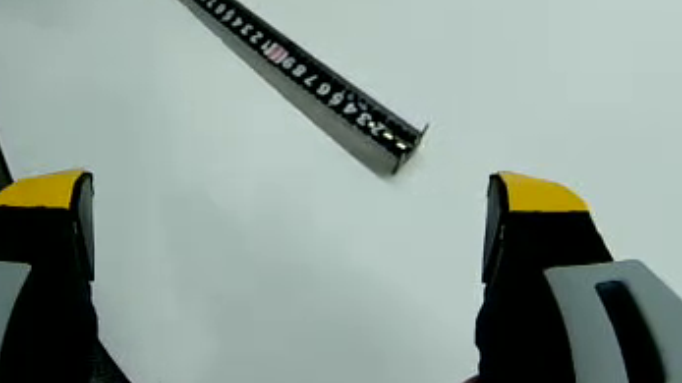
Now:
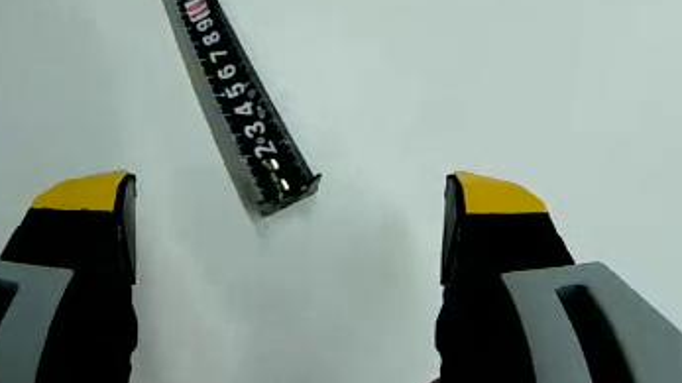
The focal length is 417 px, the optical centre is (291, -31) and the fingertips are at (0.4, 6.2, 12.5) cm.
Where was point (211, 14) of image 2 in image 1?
[290, 54]
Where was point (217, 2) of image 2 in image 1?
[290, 42]
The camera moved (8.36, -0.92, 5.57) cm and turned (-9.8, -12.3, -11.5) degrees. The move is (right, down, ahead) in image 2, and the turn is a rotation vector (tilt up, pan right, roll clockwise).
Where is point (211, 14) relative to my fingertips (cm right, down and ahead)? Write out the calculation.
Same point in image 1: (290, 54)
Lens distortion: small
Corrected for the turn = (290, 54) rotated by (9.8, 12.3, 11.5) degrees = (370, -10)
Parallax in x = 370 - 211 = 159 px
Pixels from centre = 370 - 291 = 79 px
Depth = (focal length × move right - pixels from centre × move ahead) / parallax = (417 × 8.36 - 79 × 5.57) / 159 = (3486.12 - 440.03) / 159 = 3046.09 / 159 = 19.2 cm
Right of the camera = (x - centre x) × depth / focal length = (211 - 291) × 19.2 / 417 = -3.7 cm
Down from the camera = (y - centre y) × depth / focal length = (14 - (-31)) × 19.2 / 417 = 2.1 cm
Offset = (right, down, depth) - fingertips = (-3.7, 2.1, 19.2) - (0.4, 6.2, 12.5) = (-4.1, -4.1, 6.7) cm
Is that point where the fingertips would close? no
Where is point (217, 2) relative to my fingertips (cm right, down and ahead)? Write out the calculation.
Same point in image 1: (290, 42)
Lens distortion: small
Corrected for the turn = (290, 42) rotated by (9.8, 12.3, 11.5) degrees = (372, -22)
Parallax in x = 372 - 217 = 155 px
Pixels from centre = 372 - 291 = 81 px
Depth = (focal length × move right - pixels from centre × move ahead) / parallax = (417 × 8.36 - 81 × 5.57) / 155 = (3486.12 - 451.17) / 155 = 3034.95 / 155 = 19.6 cm
Right of the camera = (x - centre x) × depth / focal length = (217 - 291) × 19.6 / 417 = -3.5 cm
Down from the camera = (y - centre y) × depth / focal length = (2 - (-31)) × 19.6 / 417 = 1.6 cm
Offset = (right, down, depth) - fingertips = (-3.5, 1.6, 19.6) - (0.4, 6.2, 12.5) = (-3.9, -4.6, 7.1) cm
Is that point where the fingertips would close? no
